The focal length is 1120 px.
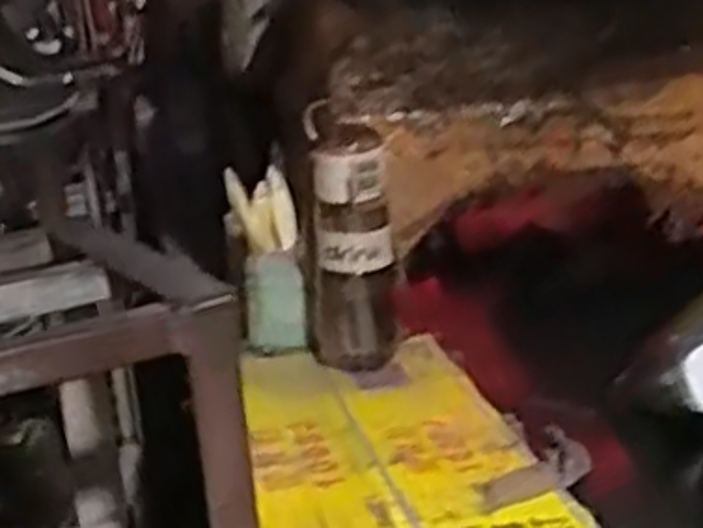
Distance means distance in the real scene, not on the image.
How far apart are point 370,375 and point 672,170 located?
36.9 cm

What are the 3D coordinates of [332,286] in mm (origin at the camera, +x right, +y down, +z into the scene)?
(-18, 22, 1081)

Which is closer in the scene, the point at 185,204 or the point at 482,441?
the point at 482,441

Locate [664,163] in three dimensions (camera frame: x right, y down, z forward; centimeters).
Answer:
(30.9, -9.9, 113.3)

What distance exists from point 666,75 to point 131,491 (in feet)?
2.48

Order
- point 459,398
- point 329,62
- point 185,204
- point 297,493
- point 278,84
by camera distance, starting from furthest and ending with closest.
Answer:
point 185,204 > point 278,84 > point 329,62 > point 459,398 > point 297,493

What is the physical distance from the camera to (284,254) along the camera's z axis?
109.9 cm

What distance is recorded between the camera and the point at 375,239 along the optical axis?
3.318 ft

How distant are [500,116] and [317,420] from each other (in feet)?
1.13

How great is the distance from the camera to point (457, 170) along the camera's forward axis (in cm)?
109.8

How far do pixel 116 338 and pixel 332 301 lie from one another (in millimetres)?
600

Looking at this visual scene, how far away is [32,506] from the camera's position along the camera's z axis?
1.28 m

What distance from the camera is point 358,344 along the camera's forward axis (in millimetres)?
1127

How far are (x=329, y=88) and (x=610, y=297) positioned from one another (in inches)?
19.36

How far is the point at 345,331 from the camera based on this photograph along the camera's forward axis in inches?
44.00

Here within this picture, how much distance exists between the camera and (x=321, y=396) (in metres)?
1.00

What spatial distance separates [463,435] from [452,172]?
0.31m

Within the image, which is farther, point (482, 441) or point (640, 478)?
point (640, 478)

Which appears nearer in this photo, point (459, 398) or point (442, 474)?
point (442, 474)

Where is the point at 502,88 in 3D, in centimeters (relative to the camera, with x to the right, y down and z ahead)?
(14.5, -16.8, 109.2)

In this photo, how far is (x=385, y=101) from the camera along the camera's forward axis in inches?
42.06

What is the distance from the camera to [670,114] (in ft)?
3.73

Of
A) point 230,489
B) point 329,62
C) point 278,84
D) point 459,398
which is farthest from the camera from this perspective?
point 278,84
